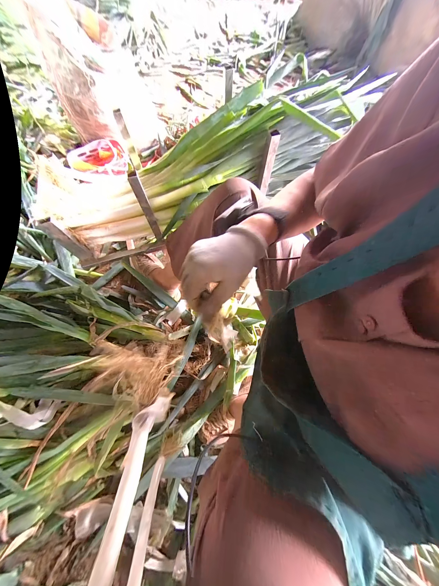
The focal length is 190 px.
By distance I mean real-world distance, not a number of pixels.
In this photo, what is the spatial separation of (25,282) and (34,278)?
5.0cm

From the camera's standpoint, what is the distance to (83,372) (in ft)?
2.056

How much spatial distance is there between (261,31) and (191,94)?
1.000 m

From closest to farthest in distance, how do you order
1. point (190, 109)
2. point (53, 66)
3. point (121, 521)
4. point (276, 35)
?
point (121, 521) → point (53, 66) → point (190, 109) → point (276, 35)

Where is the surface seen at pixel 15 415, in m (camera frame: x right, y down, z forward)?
(-0.586, 0.352, 0.544)

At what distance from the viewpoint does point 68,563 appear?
502mm

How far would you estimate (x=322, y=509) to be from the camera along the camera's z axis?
223mm

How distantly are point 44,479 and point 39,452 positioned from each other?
92 millimetres

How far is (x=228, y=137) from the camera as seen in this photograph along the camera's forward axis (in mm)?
500

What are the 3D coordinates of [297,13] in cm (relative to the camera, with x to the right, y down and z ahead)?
(62.3, -221.9, 150.9)

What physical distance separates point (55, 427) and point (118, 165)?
1.080m

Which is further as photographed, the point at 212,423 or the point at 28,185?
the point at 28,185

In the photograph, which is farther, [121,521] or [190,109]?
[190,109]

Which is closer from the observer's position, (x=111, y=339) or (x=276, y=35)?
(x=111, y=339)

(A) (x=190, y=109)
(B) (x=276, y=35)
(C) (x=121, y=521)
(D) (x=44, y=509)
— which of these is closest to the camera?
(C) (x=121, y=521)

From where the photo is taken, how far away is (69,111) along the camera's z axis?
84.6cm

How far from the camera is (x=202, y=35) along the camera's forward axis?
1575 millimetres

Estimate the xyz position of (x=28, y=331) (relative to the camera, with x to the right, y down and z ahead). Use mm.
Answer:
(-701, 141, 695)

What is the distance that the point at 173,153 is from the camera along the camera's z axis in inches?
23.43

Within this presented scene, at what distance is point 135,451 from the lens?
262 millimetres

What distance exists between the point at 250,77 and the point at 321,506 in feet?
7.948

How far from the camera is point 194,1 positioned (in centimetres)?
159.9

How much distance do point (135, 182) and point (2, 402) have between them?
2.399 feet
